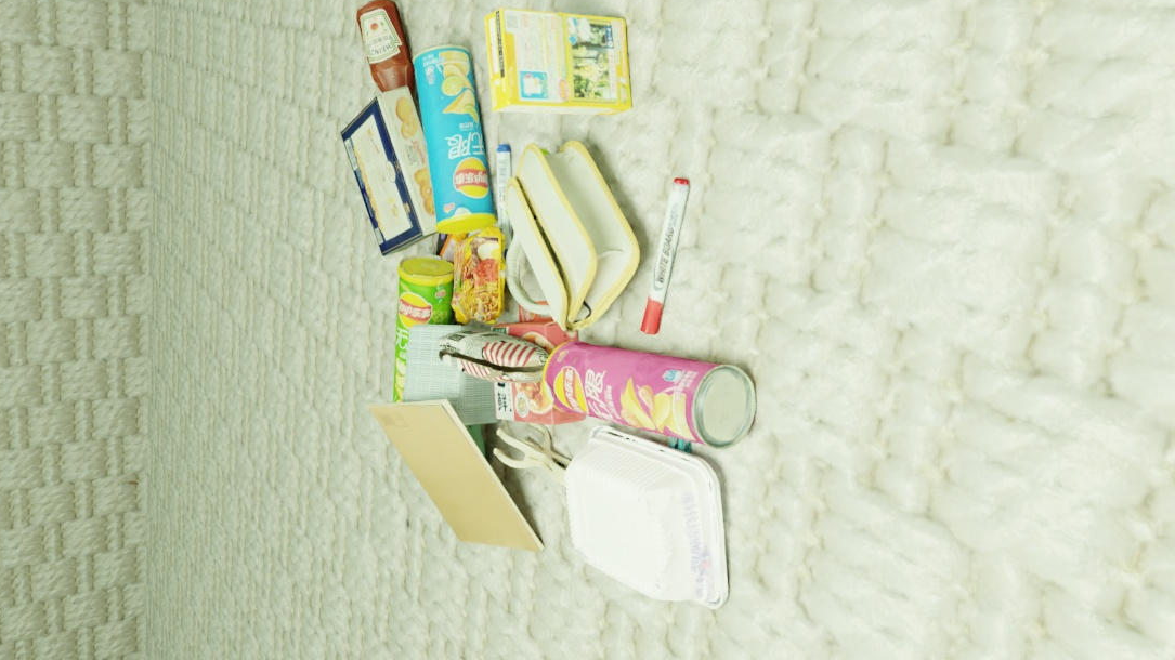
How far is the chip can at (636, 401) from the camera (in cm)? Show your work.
Edges: (542, 378), (755, 411)
True span parallel to the image plane ≈ 19.1 cm
Apparent span = √((755 - 542)² + (411 - 378)²) = 216 px
Focal length ≈ 990 px
Distance from the camera = focal length × true span / apparent span = 990 × 19.1 / 216 = 87.5 cm
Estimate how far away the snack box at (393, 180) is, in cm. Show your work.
Edges: (374, 98), (422, 238)
True span parallel to the image plane ≈ 18.9 cm
Apparent span = √((422 - 374)² + (238 - 98)²) = 148 px
Distance from the camera = focal length × true span / apparent span = 990 × 18.9 / 148 = 126.4 cm
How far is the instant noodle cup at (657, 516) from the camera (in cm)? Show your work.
Edges: (646, 439), (646, 596)
True span parallel to the image plane ≈ 14.1 cm
Apparent span = 596 - 439 = 157 px
Distance from the camera = focal length × true span / apparent span = 990 × 14.1 / 157 = 88.9 cm
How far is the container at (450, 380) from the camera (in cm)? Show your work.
Edges: (461, 326), (462, 423)
True span parallel to the image plane ≈ 11.2 cm
Apparent span = √((462 - 461)² + (423 - 326)²) = 97 px
Distance from the camera = focal length × true span / apparent span = 990 × 11.2 / 97 = 114.3 cm
